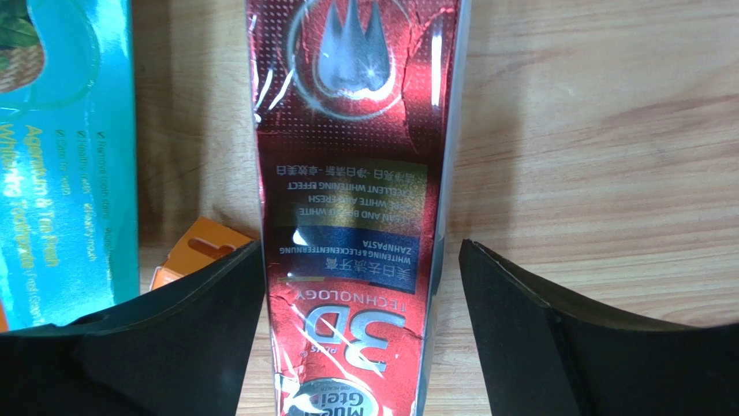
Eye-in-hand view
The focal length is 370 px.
### If you stood in front of the camera looking at it, would the orange box seen at column 209, row 240 be on your right?
1) no 2) yes
2) yes

### Where should a highlight box go to cover the teal box seen at column 67, row 123, left or right?
1) left 2) right
1) left

### Which half of the picture (left or right) would you mask so that the part of the orange box seen at column 209, row 240 disappears?
1) right 2) left
2) left

